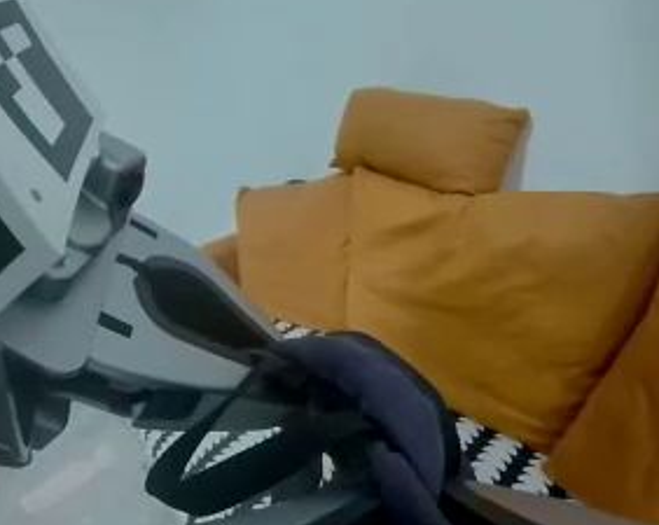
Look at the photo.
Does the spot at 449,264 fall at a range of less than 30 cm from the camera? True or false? False.
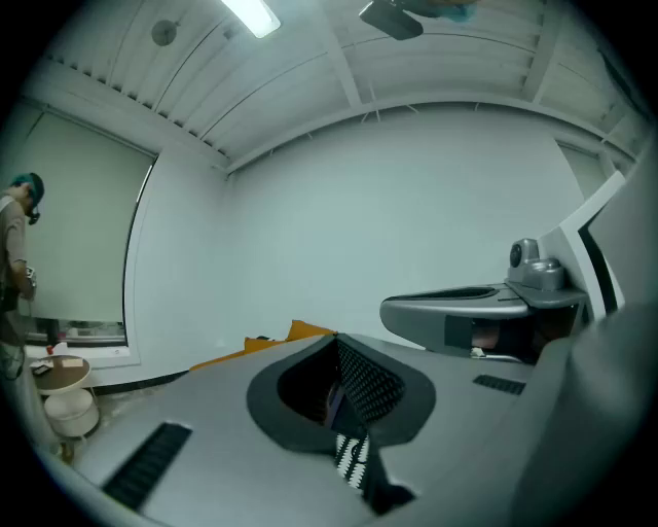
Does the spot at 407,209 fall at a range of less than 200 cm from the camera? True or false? True.
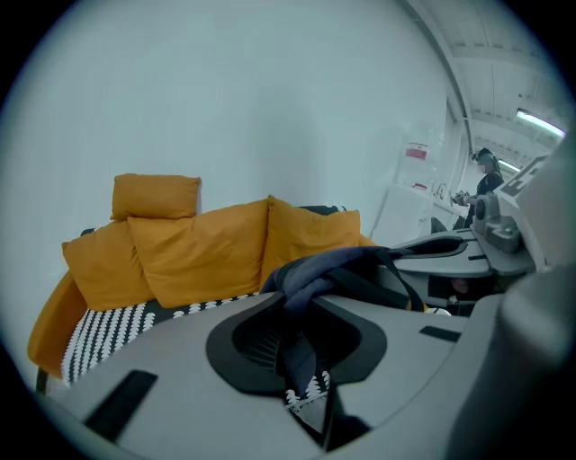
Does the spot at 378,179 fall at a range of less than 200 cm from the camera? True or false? True.
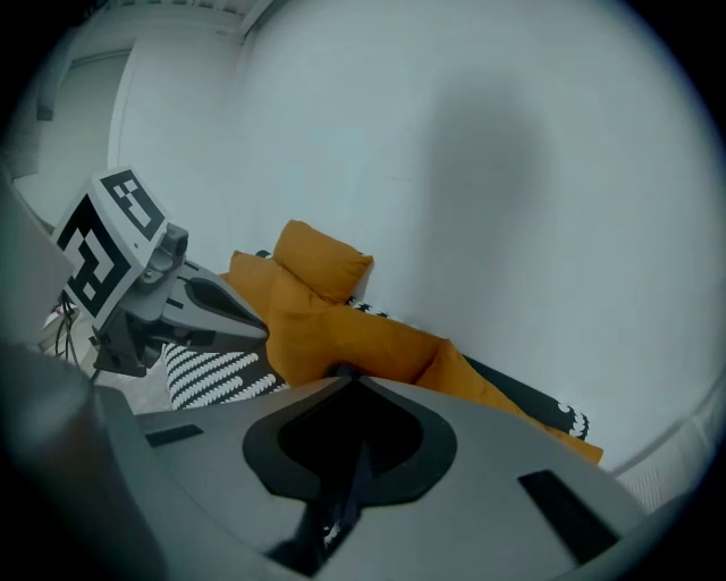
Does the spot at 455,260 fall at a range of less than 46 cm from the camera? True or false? True.
